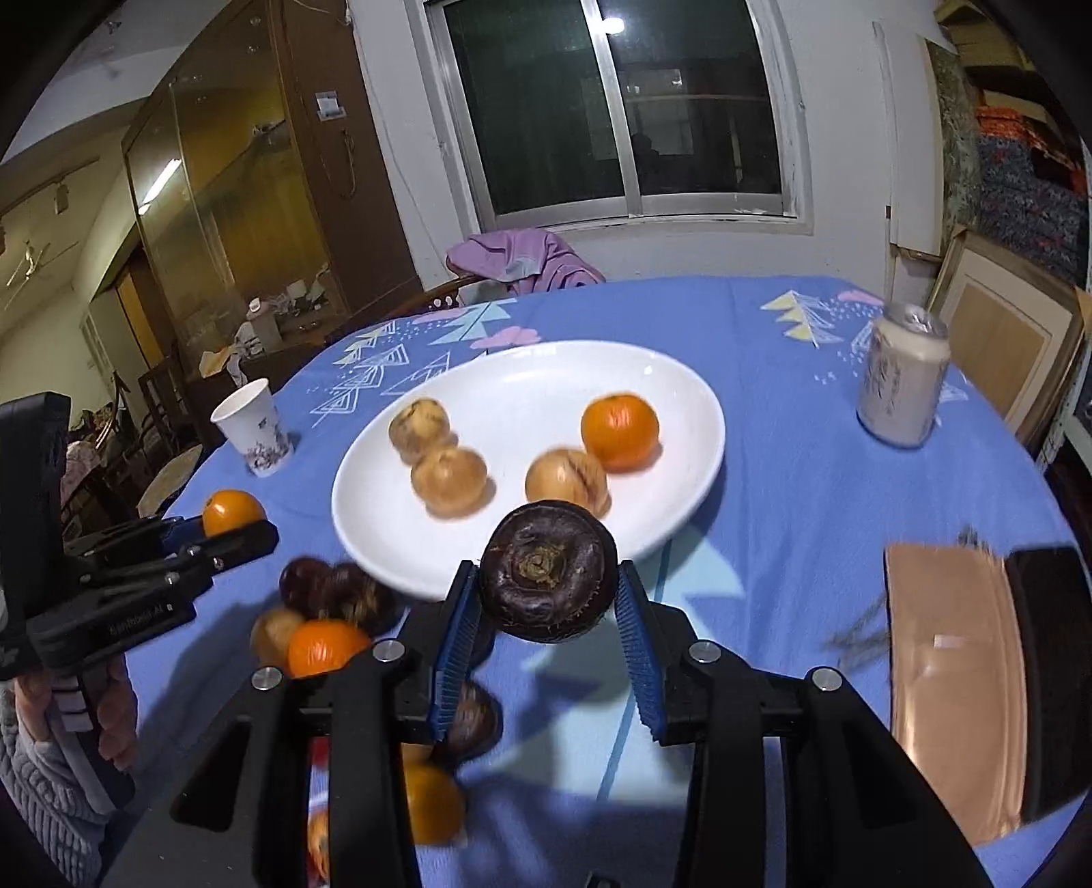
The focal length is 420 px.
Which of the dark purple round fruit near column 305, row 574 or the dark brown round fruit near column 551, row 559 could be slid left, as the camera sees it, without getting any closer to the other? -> the dark purple round fruit
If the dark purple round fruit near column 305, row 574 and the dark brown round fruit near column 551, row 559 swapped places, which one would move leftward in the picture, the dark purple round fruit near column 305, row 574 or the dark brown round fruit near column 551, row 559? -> the dark brown round fruit
